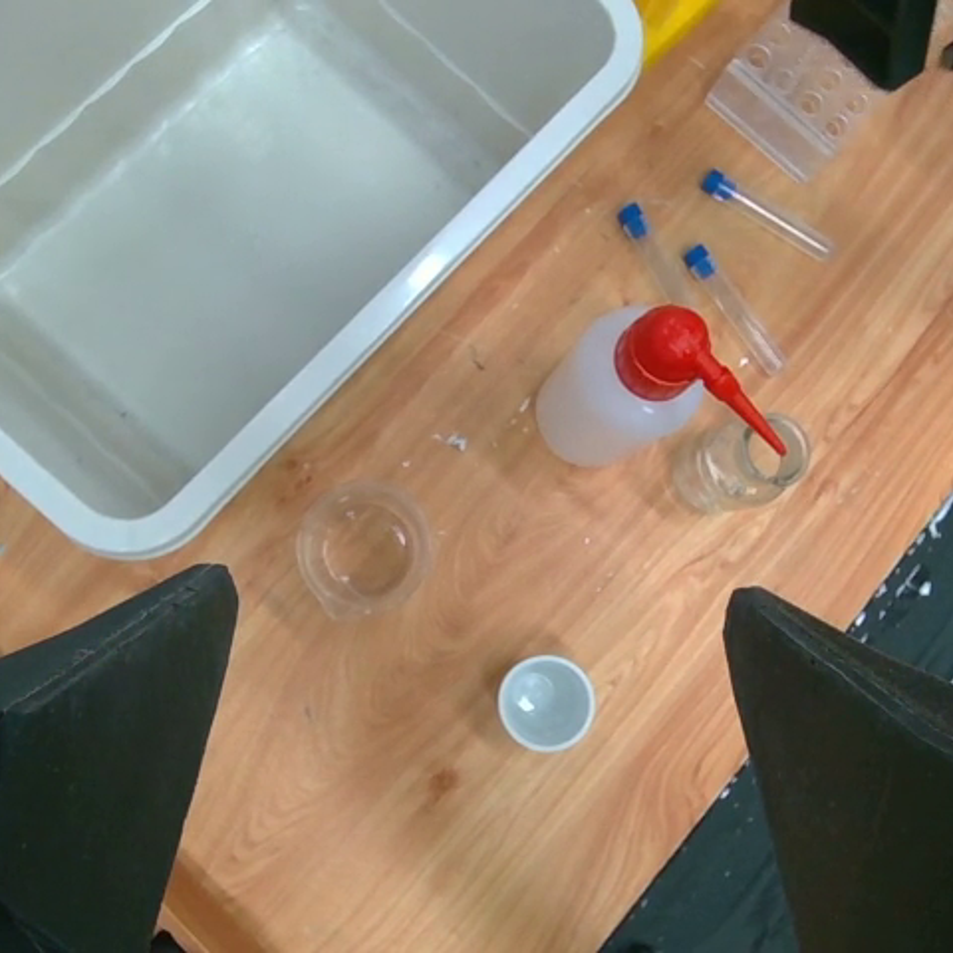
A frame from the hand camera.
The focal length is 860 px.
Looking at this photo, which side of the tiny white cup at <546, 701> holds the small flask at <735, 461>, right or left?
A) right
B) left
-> A
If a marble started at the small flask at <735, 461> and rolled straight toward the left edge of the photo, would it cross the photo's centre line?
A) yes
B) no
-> A
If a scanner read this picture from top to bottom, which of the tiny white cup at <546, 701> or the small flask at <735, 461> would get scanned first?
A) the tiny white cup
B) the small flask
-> B
